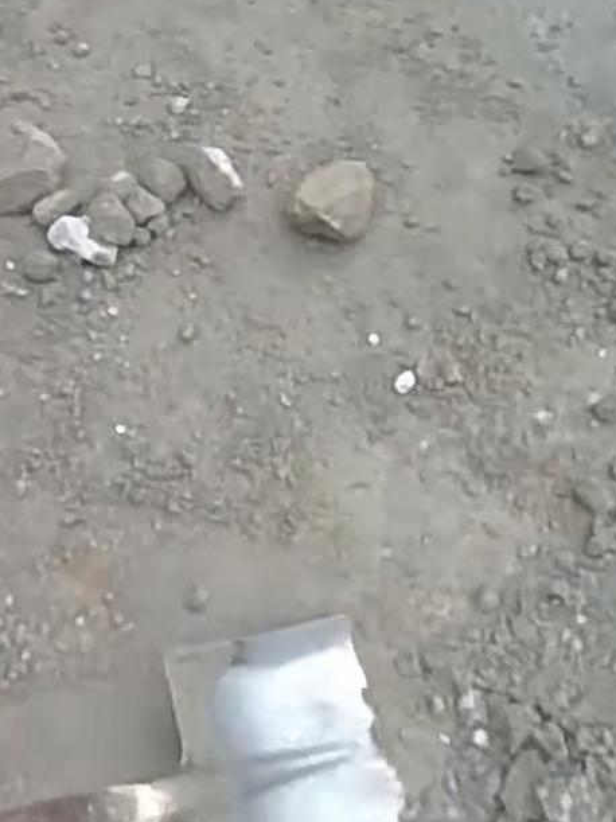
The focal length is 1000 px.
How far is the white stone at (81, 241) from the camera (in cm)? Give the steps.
Edge pixels: (48, 228), (117, 256)
Actual span ≈ 9.0 cm
Span in the image = √((117 − 48)² + (256 − 228)²) = 74 px
Distance = focal length × actual span ÷ span in the image = 1000 × 9.0 ÷ 74 = 121.6 cm
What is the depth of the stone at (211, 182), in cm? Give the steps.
Edge pixels: (195, 146), (230, 209)
Actual span ≈ 8.8 cm
Span in the image = √((230 − 195)² + (209 − 146)²) = 72 px
Distance = focal length × actual span ÷ span in the image = 1000 × 8.8 ÷ 72 = 122.2 cm
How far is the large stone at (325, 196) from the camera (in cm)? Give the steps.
Edge pixels: (287, 202), (375, 202)
Actual span ≈ 10.7 cm
Span in the image = 375 − 287 = 88 px
Distance = focal length × actual span ÷ span in the image = 1000 × 10.7 ÷ 88 = 121.6 cm
